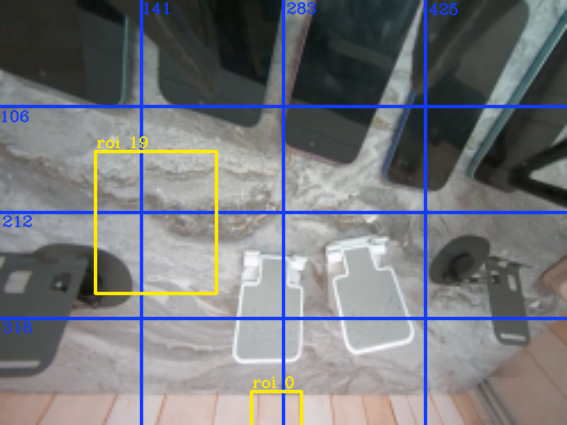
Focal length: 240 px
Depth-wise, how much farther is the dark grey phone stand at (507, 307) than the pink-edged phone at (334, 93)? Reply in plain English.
by 37 millimeters

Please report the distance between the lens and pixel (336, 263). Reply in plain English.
The camera is 260 millimeters from pixel (336, 263).

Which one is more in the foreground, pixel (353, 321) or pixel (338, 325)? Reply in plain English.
I'd say pixel (353, 321).

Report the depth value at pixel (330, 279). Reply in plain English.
The depth is 280 millimeters.

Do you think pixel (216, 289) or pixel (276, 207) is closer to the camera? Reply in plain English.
Pixel (276, 207).

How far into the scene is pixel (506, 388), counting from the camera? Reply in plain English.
Maybe 496 millimeters.

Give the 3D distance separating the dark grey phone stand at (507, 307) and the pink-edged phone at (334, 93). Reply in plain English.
Straight line: 271 millimeters.

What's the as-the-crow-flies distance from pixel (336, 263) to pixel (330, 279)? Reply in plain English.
I get 30 millimeters.

